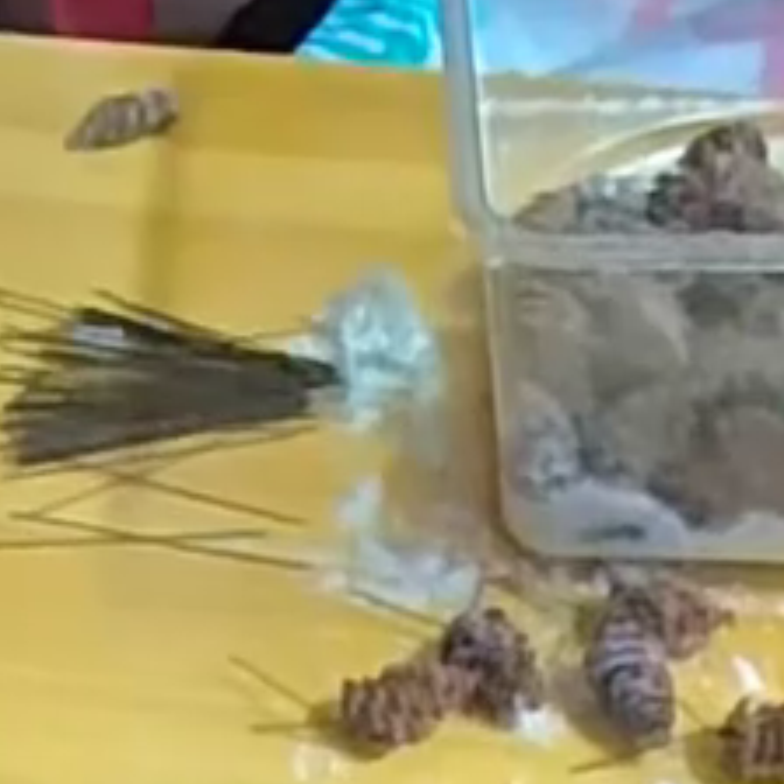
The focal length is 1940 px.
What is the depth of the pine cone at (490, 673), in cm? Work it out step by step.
Edge pixels: (463, 611), (521, 717)
Physical span ≈ 3.4 cm
Apparent span = √((521 - 463)² + (717 - 611)²) = 121 px
Distance = focal length × physical span / apparent span = 1940 × 3.4 / 121 = 54.5 cm
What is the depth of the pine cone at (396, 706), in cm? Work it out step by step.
Edge pixels: (334, 725), (458, 687)
Physical span ≈ 3.6 cm
Apparent span = √((458 - 334)² + (725 - 687)²) = 130 px
Distance = focal length × physical span / apparent span = 1940 × 3.6 / 130 = 53.7 cm
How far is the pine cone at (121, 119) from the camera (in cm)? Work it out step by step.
Edge pixels: (65, 137), (179, 114)
Physical span ≈ 4.6 cm
Apparent span = √((179 - 65)² + (137 - 114)²) = 116 px
Distance = focal length × physical span / apparent span = 1940 × 4.6 / 116 = 76.9 cm
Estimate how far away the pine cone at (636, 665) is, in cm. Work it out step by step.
Edge pixels: (612, 595), (639, 753)
Physical span ≈ 4.5 cm
Apparent span = √((639 - 612)² + (753 - 595)²) = 160 px
Distance = focal length × physical span / apparent span = 1940 × 4.5 / 160 = 54.6 cm
